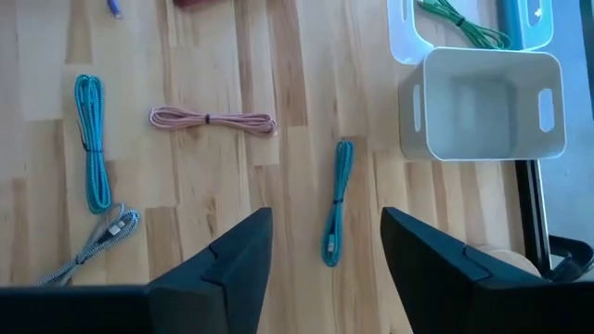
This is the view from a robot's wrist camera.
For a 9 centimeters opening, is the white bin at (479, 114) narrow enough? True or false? false
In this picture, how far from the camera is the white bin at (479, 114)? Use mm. 455 millimeters
